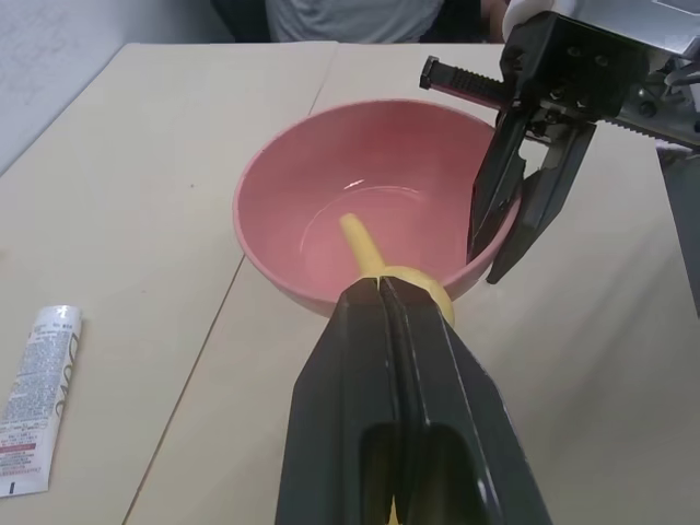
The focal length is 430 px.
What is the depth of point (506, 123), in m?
0.174
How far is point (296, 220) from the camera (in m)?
0.233
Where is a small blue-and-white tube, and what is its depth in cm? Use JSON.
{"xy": [34, 398], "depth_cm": 31.4}
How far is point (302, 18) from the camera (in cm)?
86.2
